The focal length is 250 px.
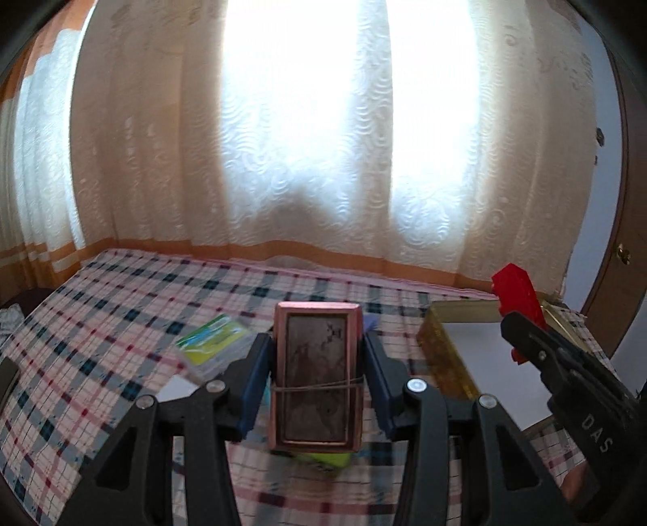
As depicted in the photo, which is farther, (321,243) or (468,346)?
(321,243)

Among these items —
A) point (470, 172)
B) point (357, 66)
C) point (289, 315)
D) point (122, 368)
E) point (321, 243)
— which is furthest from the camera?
point (321, 243)

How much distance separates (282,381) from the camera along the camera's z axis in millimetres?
105

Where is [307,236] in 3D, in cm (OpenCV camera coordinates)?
(-1.5, -7.1, 43.0)

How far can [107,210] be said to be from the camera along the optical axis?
0.400m

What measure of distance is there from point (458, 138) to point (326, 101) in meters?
0.203

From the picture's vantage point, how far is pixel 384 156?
0.311 metres

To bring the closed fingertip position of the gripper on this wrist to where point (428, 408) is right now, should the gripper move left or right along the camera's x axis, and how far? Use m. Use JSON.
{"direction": "right", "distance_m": 0.036}

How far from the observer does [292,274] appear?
16.12 inches

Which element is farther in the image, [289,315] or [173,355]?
[173,355]

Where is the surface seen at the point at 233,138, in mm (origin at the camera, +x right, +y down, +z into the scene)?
(-123, -205, 310)

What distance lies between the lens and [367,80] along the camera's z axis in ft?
0.824

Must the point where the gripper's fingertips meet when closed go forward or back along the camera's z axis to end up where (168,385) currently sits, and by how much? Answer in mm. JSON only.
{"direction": "forward", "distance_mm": 52}

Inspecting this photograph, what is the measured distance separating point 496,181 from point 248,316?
1.469 ft

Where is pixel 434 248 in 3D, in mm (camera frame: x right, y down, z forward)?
(200, -48, 383)

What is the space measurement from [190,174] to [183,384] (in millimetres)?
324

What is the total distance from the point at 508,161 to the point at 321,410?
17.46 inches

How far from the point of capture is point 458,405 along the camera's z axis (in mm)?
69

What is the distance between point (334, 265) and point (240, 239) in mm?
169

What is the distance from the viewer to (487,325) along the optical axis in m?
0.312

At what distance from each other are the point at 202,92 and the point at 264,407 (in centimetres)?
42.4

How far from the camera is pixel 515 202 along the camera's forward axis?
31.0 centimetres

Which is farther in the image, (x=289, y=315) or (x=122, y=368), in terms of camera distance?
(x=122, y=368)

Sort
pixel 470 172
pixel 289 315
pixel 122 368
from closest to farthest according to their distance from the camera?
1. pixel 289 315
2. pixel 122 368
3. pixel 470 172

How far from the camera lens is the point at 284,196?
0.405m

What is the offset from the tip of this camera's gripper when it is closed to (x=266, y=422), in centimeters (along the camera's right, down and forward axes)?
(-4.4, 9.5, 5.9)

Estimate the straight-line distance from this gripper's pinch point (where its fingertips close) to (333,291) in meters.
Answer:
0.253
